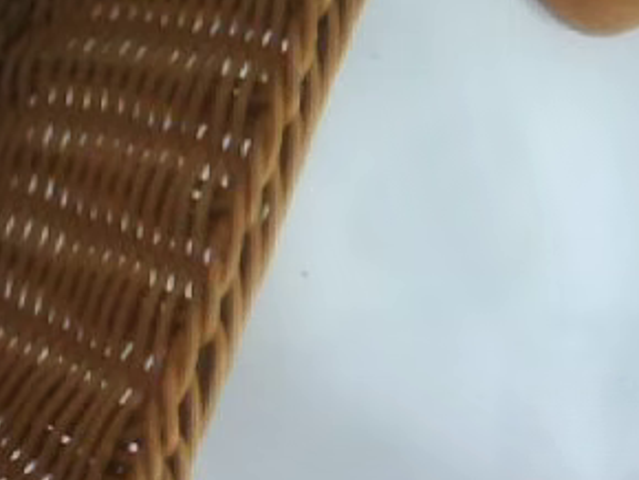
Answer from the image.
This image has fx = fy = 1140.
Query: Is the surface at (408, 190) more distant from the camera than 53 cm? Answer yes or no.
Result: No.
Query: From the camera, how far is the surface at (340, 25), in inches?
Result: It's roughly 10 in from the lens.
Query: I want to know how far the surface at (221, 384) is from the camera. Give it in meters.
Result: Somewhere near 0.24 m.
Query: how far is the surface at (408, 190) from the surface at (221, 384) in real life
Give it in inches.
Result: Roughly 7 in.
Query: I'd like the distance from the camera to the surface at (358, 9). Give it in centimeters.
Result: 25 cm or so.
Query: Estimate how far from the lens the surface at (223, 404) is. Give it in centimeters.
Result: Estimated at 36 cm.
